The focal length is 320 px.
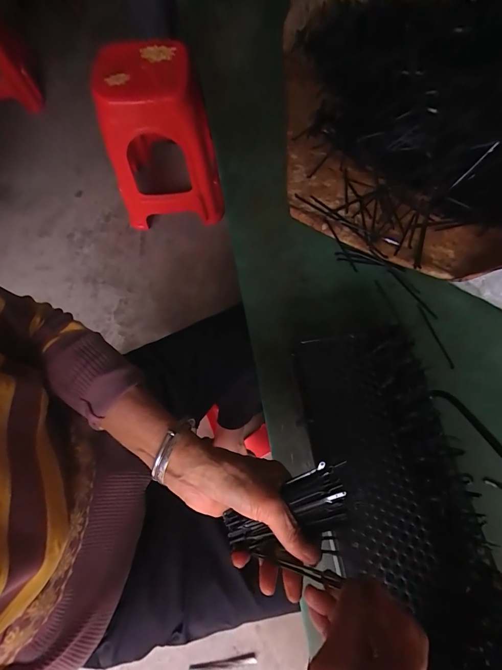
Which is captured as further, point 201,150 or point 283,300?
point 201,150

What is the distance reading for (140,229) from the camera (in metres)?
1.313

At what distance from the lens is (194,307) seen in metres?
1.177

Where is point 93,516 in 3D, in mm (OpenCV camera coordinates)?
(-166, 192, 334)

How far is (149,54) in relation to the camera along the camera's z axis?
3.275 ft

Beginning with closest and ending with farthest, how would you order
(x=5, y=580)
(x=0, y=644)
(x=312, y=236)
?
(x=5, y=580) < (x=0, y=644) < (x=312, y=236)

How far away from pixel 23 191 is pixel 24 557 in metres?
1.664

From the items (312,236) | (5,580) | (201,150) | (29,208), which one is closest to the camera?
(5,580)

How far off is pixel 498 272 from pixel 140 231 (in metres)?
1.222

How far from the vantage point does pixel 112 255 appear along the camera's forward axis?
1.277 meters

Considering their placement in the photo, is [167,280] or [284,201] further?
[167,280]

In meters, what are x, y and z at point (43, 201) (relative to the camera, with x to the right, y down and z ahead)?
(-0.919, -0.591, 1.404)

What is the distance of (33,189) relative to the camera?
55.95 inches

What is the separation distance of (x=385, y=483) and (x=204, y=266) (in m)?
1.037

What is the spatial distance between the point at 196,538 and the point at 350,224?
556 mm

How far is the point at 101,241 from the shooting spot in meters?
1.318

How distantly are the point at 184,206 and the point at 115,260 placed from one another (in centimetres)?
34.9

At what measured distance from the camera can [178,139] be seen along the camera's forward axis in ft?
3.471

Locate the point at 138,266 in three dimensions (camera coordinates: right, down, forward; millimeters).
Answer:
(-441, -270, 1246)

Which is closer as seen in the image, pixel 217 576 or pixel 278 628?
pixel 217 576

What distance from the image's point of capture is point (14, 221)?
137.5cm

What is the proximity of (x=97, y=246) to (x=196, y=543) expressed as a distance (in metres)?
1.213

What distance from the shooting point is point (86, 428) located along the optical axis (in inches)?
14.07
